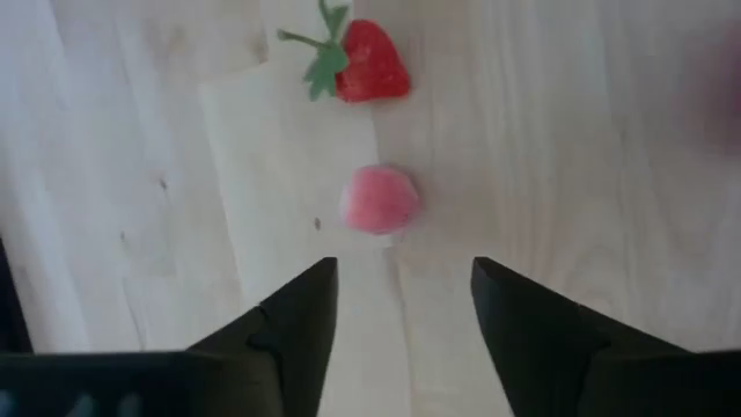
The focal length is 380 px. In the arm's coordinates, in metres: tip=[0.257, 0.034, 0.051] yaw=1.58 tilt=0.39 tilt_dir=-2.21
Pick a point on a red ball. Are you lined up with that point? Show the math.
Red ball: pixel (379, 204)
Going straight down, the gripper lands at: (441, 238)
Offset right in the picture ≈ -0.022 m
Offset up in the picture ≈ 0.017 m
Picture right, in the arm's axes = (cos(yaw), sin(yaw)) = (cos(1.58), sin(1.58)) = (-0.009, 1.000)
Picture up, in the arm's axes = (-sin(yaw), cos(yaw)) = (-1.000, -0.009)
Move = offset right × picture right + offset up × picture up = -0.022 × (-0.009, 1.000) + 0.017 × (-1.000, -0.009) = (-0.017, -0.022) m
New position = tip + move = (0.257, 0.034) + (-0.017, -0.022) = (0.240, 0.012) m
Distance to move = √((-0.017)² + (-0.022)²) = 0.028 m
Lined up (within 0.02 m)? 0.028 ≥ 0.02, so no
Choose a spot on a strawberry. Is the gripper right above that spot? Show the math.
Strawberry: pixel (356, 71)
Going straight down, the gripper lands at: (441, 238)
Offset right in the picture ≈ -0.028 m
Offset up in the picture ≈ 0.068 m
Picture right, in the arm's axes = (cos(yaw), sin(yaw)) = (cos(1.58), sin(1.58)) = (-0.009, 1.000)
Picture up, in the arm's axes = (-sin(yaw), cos(yaw)) = (-1.000, -0.009)
Move = offset right × picture right + offset up × picture up = -0.028 × (-0.009, 1.000) + 0.068 × (-1.000, -0.009) = (-0.068, -0.029) m
New position = tip + move = (0.257, 0.034) + (-0.068, -0.029) = (0.189, 0.005) m
Distance to move = √((-0.068)² + (-0.029)²) = 0.074 m
Lined up (within 0.02 m)? 0.074 ≥ 0.02, so no
